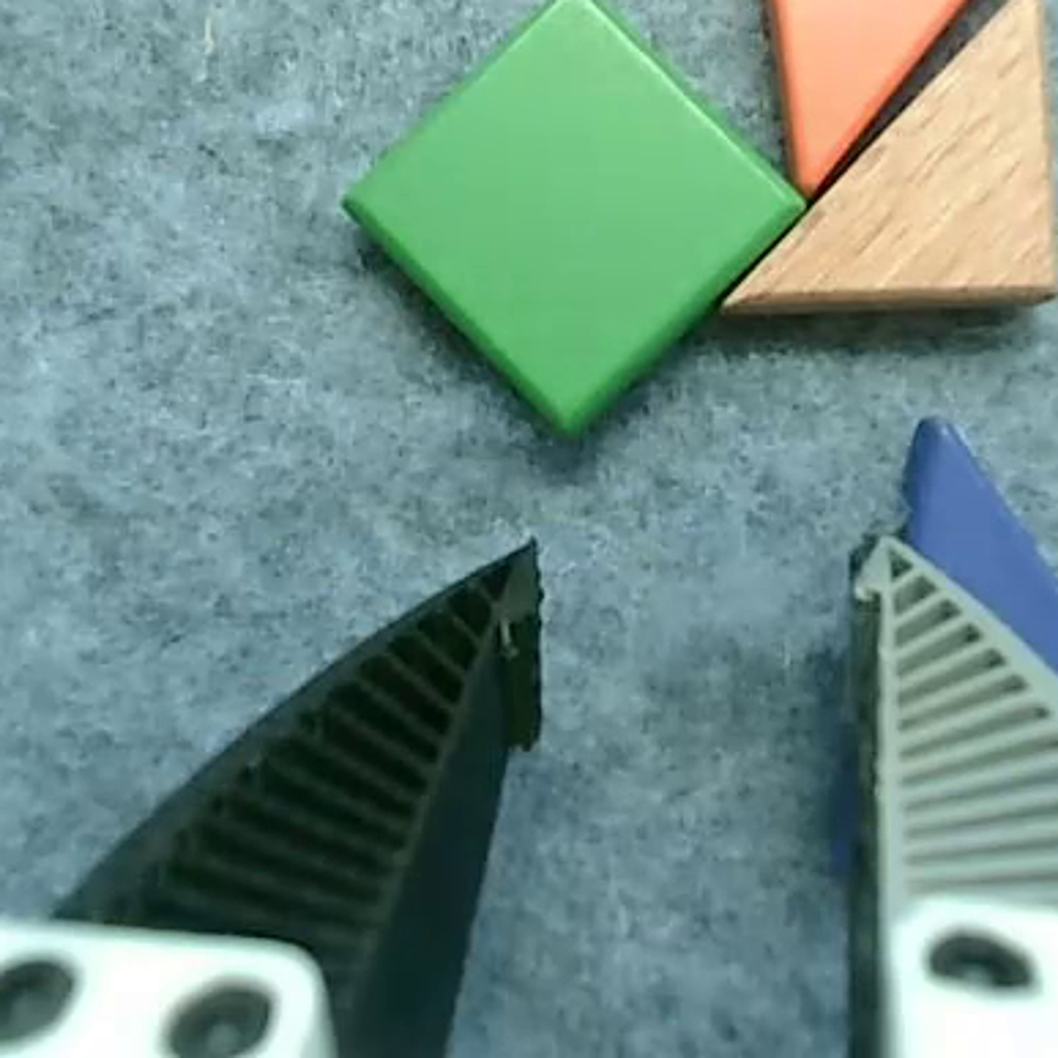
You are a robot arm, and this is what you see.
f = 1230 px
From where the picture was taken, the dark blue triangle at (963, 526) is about 12 centimetres away.
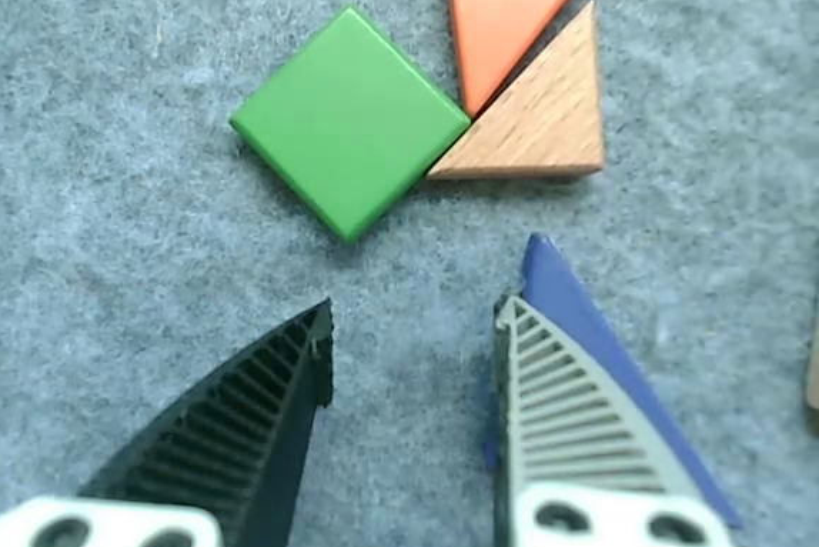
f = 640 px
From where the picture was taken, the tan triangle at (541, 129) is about 13 centimetres away.
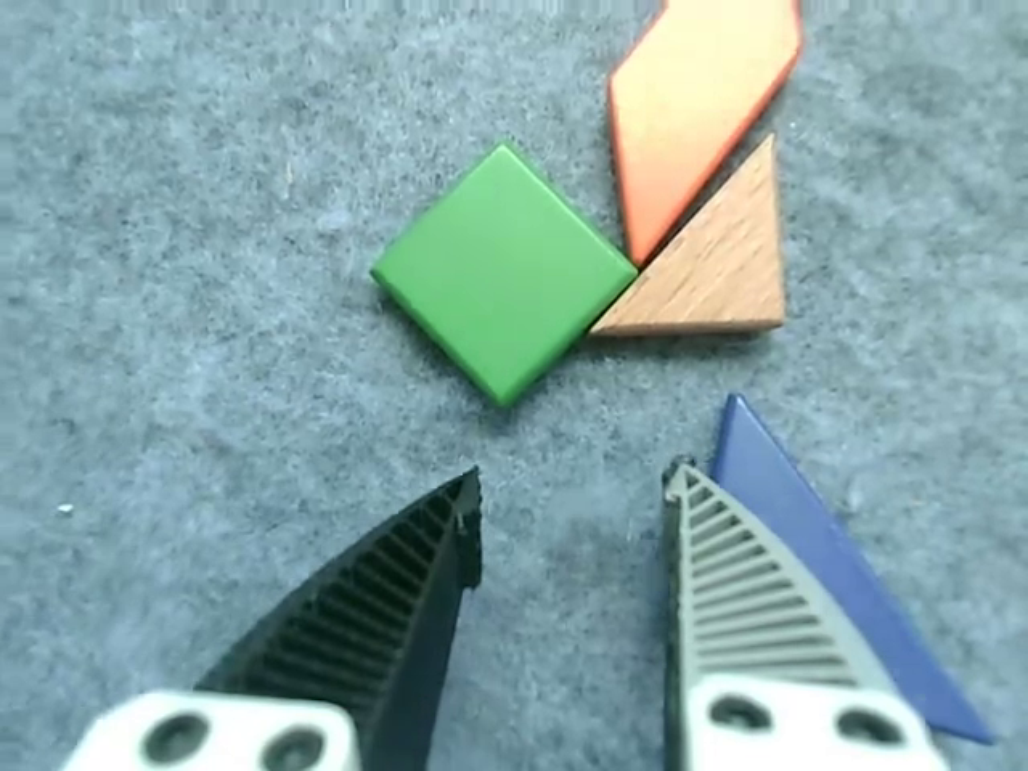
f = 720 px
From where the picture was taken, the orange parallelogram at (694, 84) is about 13 centimetres away.
